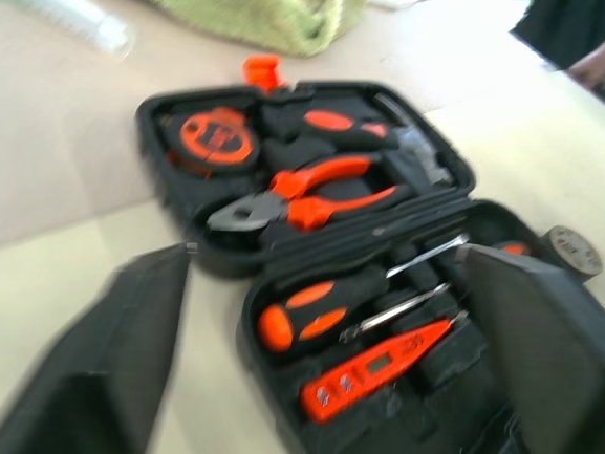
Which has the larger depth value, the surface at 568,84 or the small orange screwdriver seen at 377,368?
My answer is the surface at 568,84.
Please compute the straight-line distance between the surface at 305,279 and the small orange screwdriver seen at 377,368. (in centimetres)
They're about 5.8 centimetres apart.
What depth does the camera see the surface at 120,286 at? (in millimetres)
Close to 75 millimetres.
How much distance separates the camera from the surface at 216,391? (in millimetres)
Maybe 186 millimetres.
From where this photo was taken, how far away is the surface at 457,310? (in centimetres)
It's 24.5 centimetres away.
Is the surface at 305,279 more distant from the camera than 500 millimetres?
no
